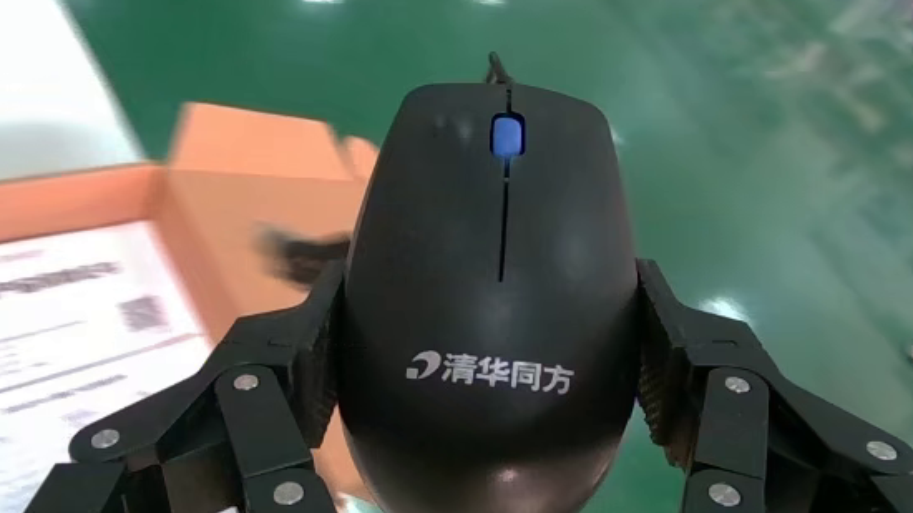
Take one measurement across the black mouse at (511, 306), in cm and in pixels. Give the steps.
Physical size ≈ 5.6 cm
Opposite edges: (344, 297), (639, 314)
Size in pixels = √((639 - 344)² + (314 - 297)²) = 295 px
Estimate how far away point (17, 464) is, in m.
0.336
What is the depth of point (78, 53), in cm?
53.5
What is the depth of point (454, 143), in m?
0.136
